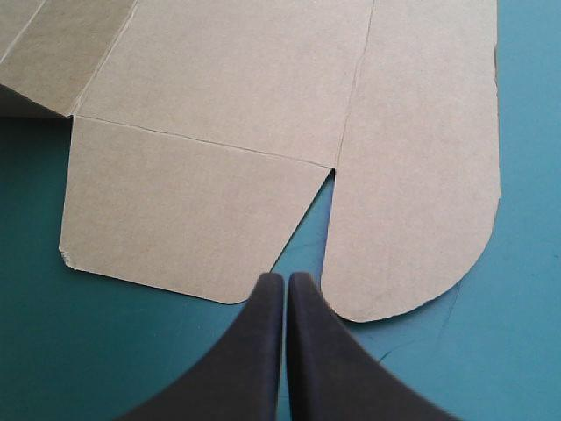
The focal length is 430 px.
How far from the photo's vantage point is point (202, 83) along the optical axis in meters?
0.278

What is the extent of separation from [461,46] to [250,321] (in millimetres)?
264

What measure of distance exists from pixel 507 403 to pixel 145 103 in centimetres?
25.3

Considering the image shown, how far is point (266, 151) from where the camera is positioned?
0.833ft

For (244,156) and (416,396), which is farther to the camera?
(244,156)

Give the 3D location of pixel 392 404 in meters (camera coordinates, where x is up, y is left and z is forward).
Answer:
(-0.031, -0.016, 0.063)

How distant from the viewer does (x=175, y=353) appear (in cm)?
21.0

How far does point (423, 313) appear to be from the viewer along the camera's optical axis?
217mm

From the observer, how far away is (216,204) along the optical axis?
24.2cm

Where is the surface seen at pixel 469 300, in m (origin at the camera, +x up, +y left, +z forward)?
(-0.055, -0.095, 0.219)

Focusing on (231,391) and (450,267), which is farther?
(450,267)

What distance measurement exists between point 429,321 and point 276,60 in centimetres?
18.0

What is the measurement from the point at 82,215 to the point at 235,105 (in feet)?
0.357

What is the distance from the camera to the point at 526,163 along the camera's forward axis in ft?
0.832

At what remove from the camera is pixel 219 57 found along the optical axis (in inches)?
11.25

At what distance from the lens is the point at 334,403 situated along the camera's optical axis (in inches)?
2.48

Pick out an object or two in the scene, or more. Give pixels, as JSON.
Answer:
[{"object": "rounded panel", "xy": [420, 193]}]

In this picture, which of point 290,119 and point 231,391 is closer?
point 231,391
